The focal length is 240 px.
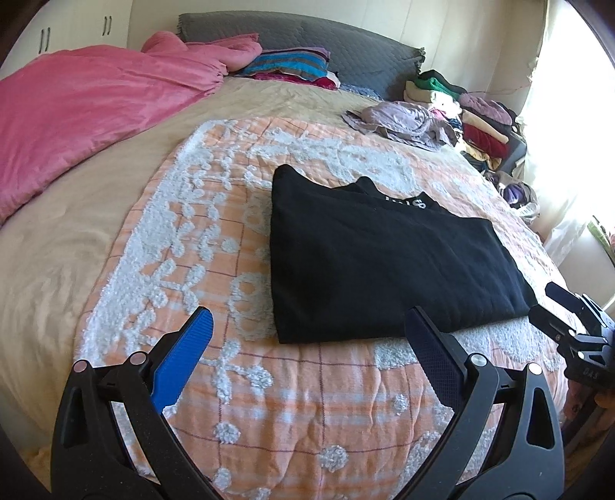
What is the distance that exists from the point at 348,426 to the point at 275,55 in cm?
189.0

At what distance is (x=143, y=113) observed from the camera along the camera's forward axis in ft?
1.439

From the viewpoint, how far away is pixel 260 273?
0.750 ft

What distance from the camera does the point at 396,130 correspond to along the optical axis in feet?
2.379

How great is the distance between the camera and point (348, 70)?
152.8 cm

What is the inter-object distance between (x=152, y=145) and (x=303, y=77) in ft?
4.426

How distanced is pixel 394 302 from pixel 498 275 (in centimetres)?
21.3

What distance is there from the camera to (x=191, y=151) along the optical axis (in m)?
0.377

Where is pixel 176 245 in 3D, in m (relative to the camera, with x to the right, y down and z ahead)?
(-0.141, 0.000, 0.229)

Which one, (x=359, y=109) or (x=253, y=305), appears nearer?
(x=253, y=305)

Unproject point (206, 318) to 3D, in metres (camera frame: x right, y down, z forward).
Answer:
(-0.049, 0.036, 0.104)

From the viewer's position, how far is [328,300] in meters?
0.185

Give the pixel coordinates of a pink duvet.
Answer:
(84, 112)

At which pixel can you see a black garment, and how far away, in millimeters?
(384,269), 222 millimeters

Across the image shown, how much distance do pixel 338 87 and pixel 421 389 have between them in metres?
1.816

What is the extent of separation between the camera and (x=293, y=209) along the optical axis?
25.6 centimetres

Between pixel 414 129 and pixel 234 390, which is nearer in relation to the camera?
pixel 234 390

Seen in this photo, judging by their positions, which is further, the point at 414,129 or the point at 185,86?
the point at 414,129

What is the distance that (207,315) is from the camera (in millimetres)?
105
